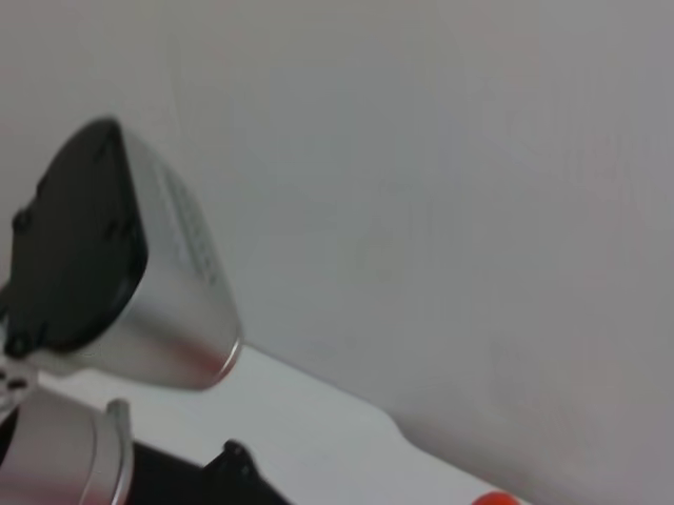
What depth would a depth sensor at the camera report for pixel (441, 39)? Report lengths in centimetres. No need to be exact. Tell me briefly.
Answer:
Around 43 cm.
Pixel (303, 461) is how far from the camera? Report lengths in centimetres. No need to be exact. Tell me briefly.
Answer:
56 cm from the camera.
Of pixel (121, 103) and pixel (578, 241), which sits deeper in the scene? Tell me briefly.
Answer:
Pixel (121, 103), I'd say.
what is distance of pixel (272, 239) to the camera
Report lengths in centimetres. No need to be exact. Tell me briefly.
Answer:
The depth is 61 cm.
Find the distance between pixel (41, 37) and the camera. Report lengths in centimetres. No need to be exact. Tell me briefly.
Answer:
I'd estimate 68 cm.
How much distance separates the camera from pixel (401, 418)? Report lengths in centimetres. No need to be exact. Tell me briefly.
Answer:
Close to 60 cm.
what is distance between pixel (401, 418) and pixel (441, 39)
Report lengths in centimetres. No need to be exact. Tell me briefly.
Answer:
Estimated: 34 cm.
